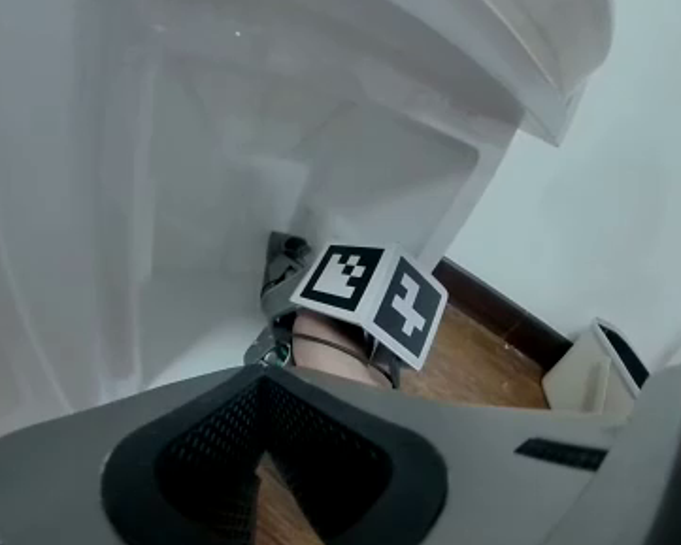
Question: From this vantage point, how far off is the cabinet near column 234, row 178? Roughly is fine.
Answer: 28 cm

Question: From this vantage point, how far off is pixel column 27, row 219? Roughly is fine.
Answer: 6 cm

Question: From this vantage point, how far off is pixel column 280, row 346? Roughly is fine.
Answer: 23 cm

